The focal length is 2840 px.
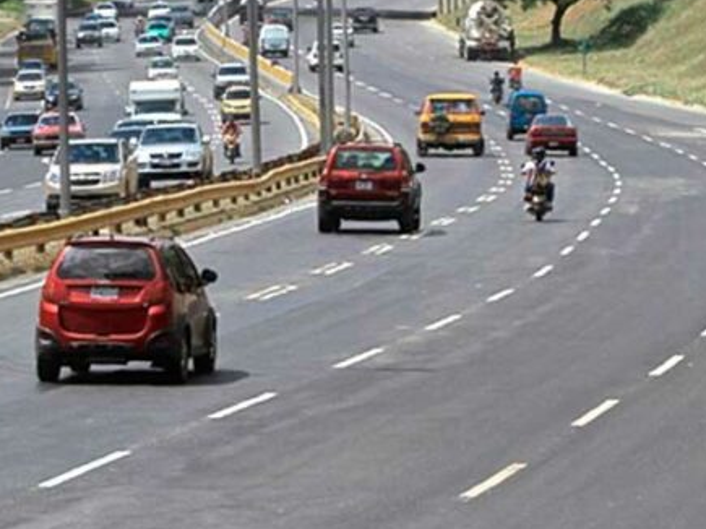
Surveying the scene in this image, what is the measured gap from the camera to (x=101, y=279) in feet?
90.7

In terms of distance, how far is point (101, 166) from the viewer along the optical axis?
61.2 m

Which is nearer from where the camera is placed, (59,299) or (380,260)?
(59,299)

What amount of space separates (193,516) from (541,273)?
2508 centimetres

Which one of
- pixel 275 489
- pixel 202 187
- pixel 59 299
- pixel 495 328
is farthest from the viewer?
pixel 202 187

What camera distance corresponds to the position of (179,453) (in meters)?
22.6

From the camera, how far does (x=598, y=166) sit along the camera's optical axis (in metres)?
78.5

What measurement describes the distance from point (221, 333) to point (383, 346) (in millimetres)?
2647

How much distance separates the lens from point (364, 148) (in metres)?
52.9

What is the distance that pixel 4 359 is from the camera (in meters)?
30.6

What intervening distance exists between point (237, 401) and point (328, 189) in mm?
26244

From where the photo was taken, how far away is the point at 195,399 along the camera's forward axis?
88.2 ft

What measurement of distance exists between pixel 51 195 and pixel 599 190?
51.5 ft

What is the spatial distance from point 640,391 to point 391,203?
83.3 feet

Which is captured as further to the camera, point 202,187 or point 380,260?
point 202,187

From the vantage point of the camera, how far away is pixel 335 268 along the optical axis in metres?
45.1

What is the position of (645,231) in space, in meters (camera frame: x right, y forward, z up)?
(5.54, 53.72, 0.63)

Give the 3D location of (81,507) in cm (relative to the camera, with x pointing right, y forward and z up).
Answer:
(-186, 1953, -167)

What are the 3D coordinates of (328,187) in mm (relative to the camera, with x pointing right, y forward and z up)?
(-454, 52876, 1438)

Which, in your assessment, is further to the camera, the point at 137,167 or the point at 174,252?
the point at 137,167

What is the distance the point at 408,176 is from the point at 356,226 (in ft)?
9.94

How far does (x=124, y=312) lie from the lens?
90.4 feet

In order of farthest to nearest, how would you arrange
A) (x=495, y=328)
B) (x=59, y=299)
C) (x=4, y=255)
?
1. (x=4, y=255)
2. (x=495, y=328)
3. (x=59, y=299)
